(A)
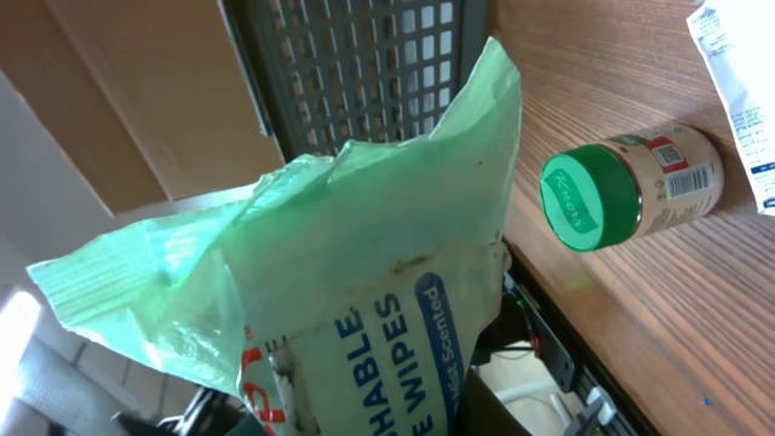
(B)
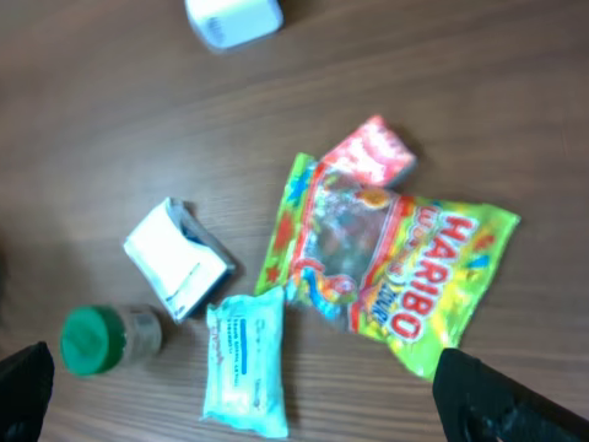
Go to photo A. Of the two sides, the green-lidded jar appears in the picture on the right.
